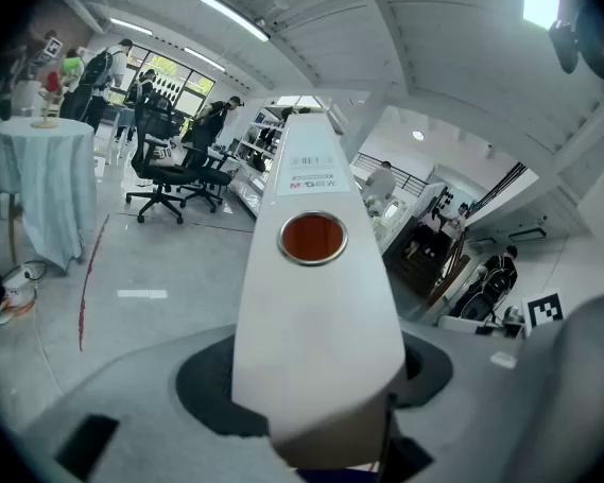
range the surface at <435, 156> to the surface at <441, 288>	6.6 metres.
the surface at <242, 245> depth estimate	1.7 metres.
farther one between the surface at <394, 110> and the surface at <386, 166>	The surface at <394, 110>.
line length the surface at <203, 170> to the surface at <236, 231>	0.9 metres.
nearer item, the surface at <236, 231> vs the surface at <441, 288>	The surface at <236, 231>.
